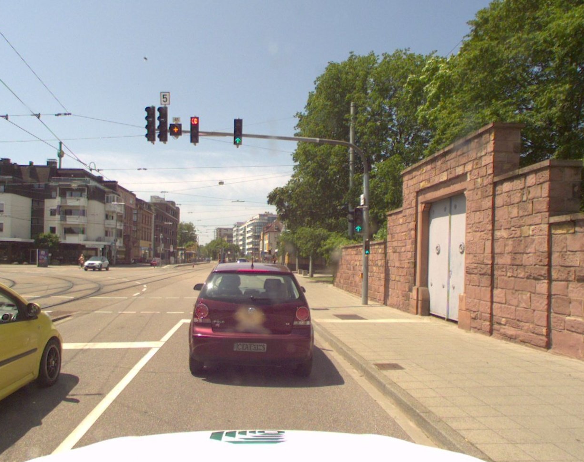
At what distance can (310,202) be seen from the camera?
28.0 metres

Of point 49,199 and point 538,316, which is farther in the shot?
point 49,199

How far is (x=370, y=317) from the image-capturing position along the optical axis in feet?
38.1

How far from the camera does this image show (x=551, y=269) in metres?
7.32

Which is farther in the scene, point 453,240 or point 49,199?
point 49,199

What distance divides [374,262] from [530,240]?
8991 mm

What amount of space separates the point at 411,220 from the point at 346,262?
8270 mm

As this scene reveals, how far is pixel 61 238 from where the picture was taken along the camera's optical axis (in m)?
67.8

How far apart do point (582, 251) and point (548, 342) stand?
4.93ft

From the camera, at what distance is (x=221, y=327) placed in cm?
548

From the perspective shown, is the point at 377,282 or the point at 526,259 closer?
the point at 526,259

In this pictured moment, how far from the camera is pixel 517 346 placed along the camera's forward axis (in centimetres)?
767

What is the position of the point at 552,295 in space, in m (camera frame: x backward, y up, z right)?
(-7.29, -0.96, 3.81)

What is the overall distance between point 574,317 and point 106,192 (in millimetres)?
76113

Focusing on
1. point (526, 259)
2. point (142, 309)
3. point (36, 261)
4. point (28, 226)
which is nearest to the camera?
point (526, 259)

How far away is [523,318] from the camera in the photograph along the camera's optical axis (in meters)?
7.81

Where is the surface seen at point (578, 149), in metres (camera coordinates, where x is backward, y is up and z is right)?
(-13.88, 2.19, 7.81)

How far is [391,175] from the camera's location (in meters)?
20.9

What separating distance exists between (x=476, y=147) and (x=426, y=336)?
378 centimetres

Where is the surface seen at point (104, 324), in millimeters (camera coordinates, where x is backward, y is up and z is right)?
(-9938, -2085, -4296)

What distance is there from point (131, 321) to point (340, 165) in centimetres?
1760

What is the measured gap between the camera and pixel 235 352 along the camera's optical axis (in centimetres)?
539

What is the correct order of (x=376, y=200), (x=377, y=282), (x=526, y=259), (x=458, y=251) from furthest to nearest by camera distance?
1. (x=376, y=200)
2. (x=377, y=282)
3. (x=458, y=251)
4. (x=526, y=259)
